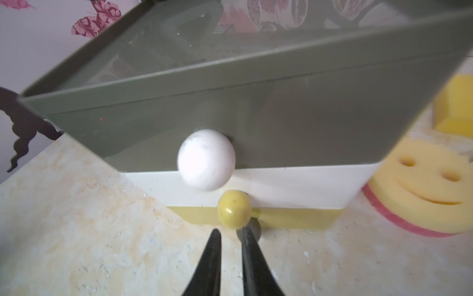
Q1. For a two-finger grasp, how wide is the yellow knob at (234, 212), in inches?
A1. ~1 in.

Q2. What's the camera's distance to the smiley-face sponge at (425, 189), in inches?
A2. ~7 in.

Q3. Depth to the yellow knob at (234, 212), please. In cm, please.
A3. ~13 cm.

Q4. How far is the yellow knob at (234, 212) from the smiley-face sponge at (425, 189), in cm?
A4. ~21 cm.

